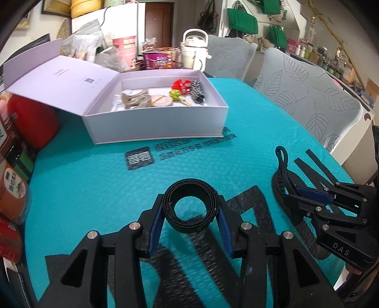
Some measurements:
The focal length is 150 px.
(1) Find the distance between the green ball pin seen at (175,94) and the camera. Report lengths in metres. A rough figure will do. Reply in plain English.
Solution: Roughly 0.30 metres.
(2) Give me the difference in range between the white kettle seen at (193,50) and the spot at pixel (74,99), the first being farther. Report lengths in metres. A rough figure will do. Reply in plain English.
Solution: The white kettle seen at (193,50) is 0.22 metres farther back.
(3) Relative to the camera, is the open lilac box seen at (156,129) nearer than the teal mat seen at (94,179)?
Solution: no
